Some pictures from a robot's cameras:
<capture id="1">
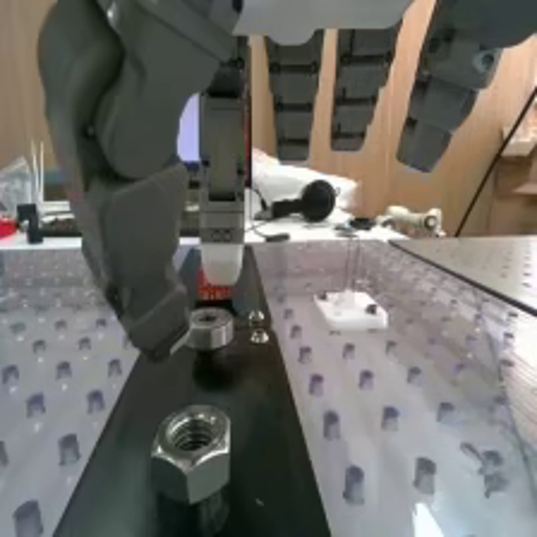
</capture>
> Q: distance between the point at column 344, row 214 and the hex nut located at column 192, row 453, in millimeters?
1117
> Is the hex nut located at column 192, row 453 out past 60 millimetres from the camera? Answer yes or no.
yes
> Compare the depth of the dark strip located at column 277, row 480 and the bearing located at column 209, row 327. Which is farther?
bearing
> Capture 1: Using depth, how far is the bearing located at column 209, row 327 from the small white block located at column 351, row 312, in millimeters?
97
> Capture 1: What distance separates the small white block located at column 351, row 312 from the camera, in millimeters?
202
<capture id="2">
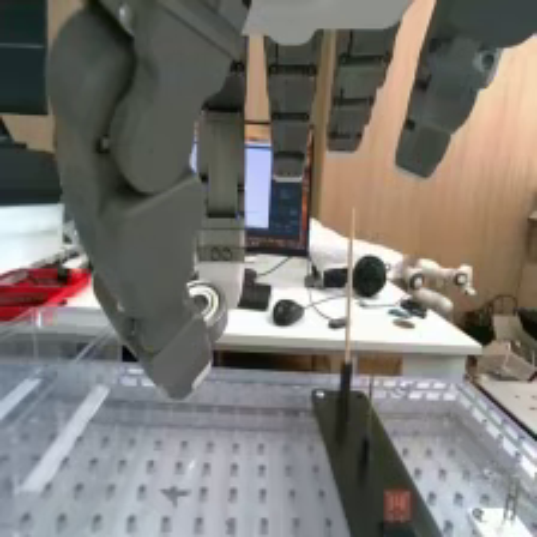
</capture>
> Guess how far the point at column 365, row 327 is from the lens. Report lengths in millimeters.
827
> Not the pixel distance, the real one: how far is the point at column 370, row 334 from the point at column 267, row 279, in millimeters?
435
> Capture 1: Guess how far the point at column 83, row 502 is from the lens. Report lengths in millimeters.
87
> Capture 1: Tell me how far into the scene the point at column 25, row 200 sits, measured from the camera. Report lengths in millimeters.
1016
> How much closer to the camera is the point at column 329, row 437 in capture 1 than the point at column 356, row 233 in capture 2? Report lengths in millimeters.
2446
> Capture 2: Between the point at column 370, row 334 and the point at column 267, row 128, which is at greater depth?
point at column 267, row 128
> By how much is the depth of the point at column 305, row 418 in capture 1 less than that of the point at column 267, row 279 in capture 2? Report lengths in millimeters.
1003
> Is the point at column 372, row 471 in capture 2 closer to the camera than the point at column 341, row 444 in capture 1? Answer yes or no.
no
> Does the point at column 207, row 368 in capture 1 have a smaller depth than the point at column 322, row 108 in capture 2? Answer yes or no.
yes
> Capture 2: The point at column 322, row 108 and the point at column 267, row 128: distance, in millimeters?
1668
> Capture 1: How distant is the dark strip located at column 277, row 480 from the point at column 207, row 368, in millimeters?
62
